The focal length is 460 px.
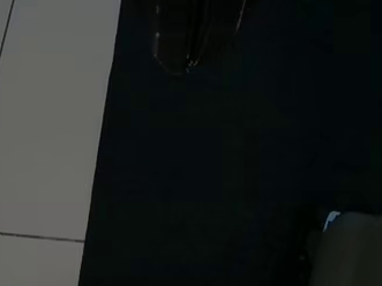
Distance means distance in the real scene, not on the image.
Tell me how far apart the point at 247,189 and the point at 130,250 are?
0.176 meters

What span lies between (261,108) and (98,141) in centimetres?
24.2

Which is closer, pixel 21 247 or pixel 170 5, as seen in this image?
pixel 170 5

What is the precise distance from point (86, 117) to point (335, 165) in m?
0.362

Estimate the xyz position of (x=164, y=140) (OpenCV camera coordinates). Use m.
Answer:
(-0.039, -0.005, 0.658)

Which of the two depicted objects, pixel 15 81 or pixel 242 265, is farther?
pixel 15 81

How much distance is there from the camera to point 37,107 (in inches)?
27.85

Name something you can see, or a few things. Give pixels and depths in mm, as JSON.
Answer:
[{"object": "dark mat", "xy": [277, 215], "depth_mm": 614}]

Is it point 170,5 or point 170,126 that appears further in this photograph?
point 170,126

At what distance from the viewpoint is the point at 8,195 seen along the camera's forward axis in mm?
664

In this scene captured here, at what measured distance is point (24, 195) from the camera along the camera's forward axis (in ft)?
2.173

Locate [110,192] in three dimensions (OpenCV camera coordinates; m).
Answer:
(-0.115, 0.069, 0.642)

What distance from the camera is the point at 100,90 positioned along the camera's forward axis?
0.703 meters

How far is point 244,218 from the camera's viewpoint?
24.24 inches

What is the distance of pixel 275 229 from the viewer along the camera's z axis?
1.997ft

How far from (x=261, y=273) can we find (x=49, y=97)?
409mm

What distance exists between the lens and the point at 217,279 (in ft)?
1.952

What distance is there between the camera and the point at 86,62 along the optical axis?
72.6 centimetres
